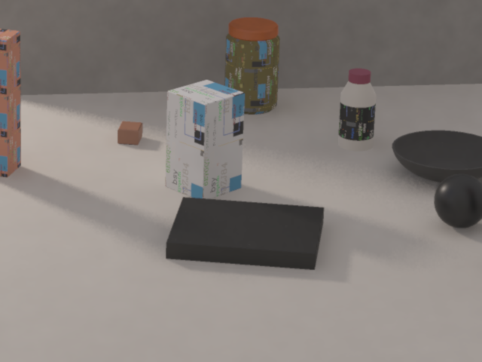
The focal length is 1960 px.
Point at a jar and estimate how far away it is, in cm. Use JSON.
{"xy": [253, 62], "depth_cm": 274.3}
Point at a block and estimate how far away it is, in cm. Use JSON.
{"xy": [129, 133], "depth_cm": 264.0}
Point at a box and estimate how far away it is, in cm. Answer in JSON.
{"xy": [204, 139], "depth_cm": 243.6}
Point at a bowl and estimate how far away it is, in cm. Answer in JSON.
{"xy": [440, 154], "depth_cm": 262.9}
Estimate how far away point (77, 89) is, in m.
2.888
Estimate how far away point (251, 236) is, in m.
2.312
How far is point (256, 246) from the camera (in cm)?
228.4
